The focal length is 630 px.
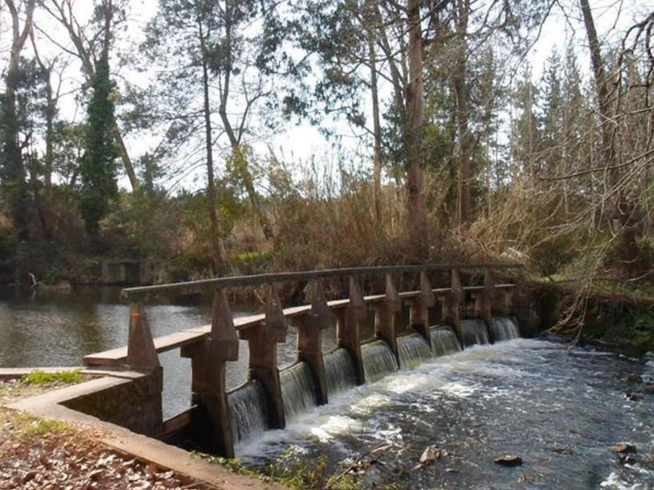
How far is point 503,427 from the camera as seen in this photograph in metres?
8.31

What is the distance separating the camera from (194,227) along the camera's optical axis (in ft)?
89.2

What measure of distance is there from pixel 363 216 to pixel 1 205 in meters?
19.8

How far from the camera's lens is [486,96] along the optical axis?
6268mm

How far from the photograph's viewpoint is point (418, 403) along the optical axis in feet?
31.4

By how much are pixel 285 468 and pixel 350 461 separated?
3.08 feet

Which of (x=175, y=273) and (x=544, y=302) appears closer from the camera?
(x=544, y=302)

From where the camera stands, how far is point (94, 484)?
3.64 meters

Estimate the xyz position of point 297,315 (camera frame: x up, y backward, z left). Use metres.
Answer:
(-1.07, -9.55, 0.45)

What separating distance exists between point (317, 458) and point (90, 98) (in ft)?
88.4

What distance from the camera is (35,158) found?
1196 inches

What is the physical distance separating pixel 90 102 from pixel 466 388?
975 inches

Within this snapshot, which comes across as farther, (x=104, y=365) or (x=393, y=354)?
(x=393, y=354)

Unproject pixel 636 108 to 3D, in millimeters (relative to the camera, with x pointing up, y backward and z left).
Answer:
(1214, -5619, -2745)

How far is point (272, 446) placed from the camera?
7630 mm

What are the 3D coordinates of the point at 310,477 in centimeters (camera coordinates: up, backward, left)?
(-214, -577, 15)

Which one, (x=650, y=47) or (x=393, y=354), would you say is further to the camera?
(x=393, y=354)

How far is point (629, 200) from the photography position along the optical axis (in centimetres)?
597

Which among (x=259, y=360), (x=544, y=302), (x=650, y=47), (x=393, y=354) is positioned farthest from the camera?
(x=544, y=302)

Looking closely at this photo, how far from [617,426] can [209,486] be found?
665cm

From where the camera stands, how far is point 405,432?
806 cm

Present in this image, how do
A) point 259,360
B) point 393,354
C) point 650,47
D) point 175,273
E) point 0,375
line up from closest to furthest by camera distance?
point 650,47
point 0,375
point 259,360
point 393,354
point 175,273

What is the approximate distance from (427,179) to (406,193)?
4.30 ft
